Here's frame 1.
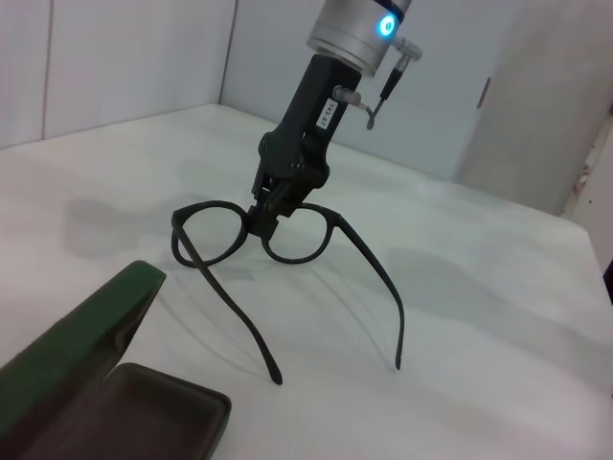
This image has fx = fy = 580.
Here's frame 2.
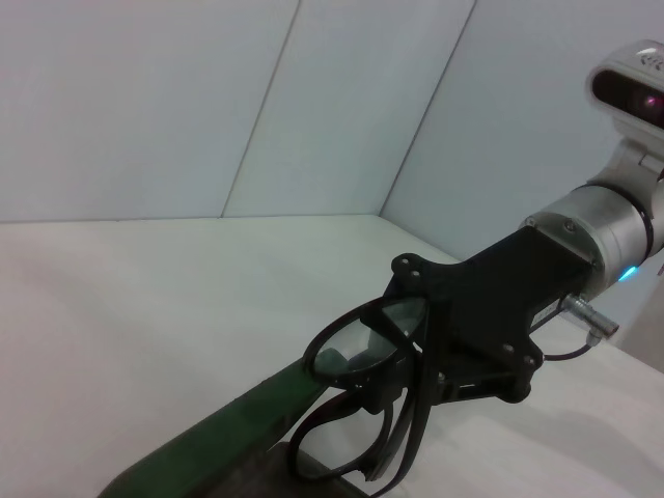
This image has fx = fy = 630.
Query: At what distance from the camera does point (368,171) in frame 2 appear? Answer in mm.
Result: 902
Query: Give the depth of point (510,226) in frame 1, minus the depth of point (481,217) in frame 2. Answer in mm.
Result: -186
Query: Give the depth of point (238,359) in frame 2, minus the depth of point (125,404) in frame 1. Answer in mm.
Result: 150
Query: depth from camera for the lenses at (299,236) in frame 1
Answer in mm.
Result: 551
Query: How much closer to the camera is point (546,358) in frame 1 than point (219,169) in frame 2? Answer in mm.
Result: 178
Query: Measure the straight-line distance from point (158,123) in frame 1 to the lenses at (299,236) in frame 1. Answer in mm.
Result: 315
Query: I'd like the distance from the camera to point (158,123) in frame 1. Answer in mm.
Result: 762
